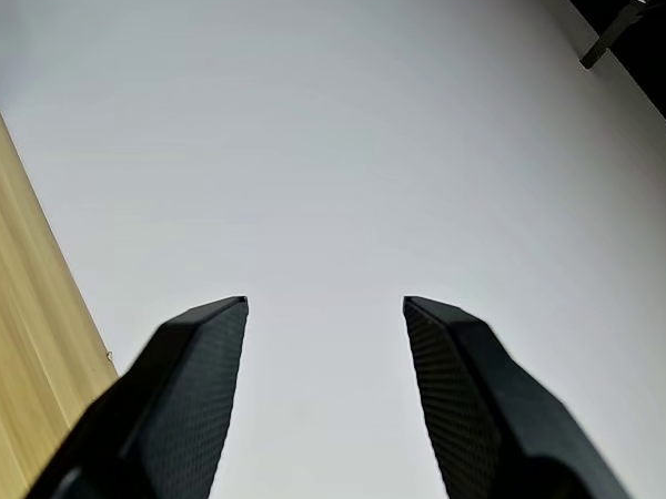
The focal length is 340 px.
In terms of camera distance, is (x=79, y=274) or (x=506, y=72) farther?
(x=506, y=72)

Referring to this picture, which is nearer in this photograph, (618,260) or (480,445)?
(480,445)

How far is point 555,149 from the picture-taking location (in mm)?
928

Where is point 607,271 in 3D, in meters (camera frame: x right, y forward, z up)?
(0.685, 0.849, -0.055)

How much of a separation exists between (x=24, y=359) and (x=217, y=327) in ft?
1.765

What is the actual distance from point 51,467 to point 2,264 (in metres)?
0.645

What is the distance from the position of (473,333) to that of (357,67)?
100.7 centimetres

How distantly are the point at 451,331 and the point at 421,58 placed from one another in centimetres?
107.6

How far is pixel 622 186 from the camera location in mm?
911

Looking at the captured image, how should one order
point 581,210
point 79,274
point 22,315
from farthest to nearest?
point 581,210 > point 79,274 > point 22,315

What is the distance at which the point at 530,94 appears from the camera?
967 mm

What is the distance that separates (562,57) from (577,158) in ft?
1.031

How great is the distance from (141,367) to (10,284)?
620 millimetres

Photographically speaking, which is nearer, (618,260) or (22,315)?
(22,315)

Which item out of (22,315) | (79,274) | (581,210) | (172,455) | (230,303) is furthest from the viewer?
(581,210)

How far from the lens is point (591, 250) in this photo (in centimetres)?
86.0

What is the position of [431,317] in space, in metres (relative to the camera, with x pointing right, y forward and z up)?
(0.023, 0.078, -0.016)

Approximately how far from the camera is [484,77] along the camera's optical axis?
0.973m

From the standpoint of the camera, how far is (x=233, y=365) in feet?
0.288

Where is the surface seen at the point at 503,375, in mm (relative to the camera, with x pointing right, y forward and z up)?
(31, 60, -23)

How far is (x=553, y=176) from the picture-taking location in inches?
35.64

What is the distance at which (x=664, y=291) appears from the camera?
844 millimetres

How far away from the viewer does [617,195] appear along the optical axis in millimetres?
904
